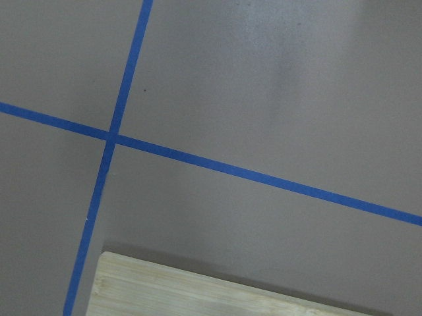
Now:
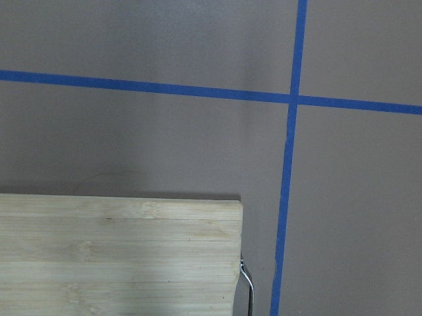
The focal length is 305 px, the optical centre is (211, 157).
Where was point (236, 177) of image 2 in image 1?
[394, 297]
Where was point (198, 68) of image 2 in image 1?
[382, 188]
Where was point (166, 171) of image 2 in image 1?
[330, 279]
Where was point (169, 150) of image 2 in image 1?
[338, 259]
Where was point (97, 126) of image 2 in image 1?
[277, 225]
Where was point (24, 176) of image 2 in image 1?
[201, 257]
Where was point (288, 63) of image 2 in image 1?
out of view
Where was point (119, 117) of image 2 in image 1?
[299, 220]
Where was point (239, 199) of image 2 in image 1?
out of view
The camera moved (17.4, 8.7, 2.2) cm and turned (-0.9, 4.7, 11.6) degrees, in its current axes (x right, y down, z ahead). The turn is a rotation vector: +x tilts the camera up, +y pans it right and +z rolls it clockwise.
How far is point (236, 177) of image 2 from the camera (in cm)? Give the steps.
In image 1: (394, 297)
Lens distortion: small
Without the rotation = (394, 297) rotated by (0.9, -4.7, -11.6) degrees = (383, 250)
Parallax in x = 383 - 236 = 147 px
Pixels from centre = 383 - 211 = 172 px
Depth = (focal length × move right - pixels from centre × move ahead) / parallax = (305 × 17.4 - 172 × 2.2) / 147 = (5307 - 378.4) / 147 = 4928.6 / 147 = 33.5 cm
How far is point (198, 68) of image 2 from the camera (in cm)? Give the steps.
In image 1: (382, 188)
Lens distortion: small
Without the rotation = (382, 188) rotated by (0.9, -4.7, -11.6) degrees = (353, 151)
Parallax in x = 353 - 198 = 155 px
Pixels from centre = 353 - 211 = 142 px
Depth = (focal length × move right - pixels from centre × move ahead) / parallax = (305 × 17.4 - 142 × 2.2) / 155 = (5307 - 312.4) / 155 = 4994.6 / 155 = 32.2 cm
